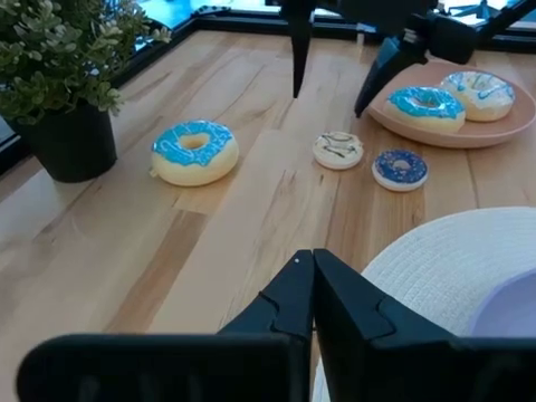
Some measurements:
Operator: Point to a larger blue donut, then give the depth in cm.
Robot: (193, 151), 32 centimeters
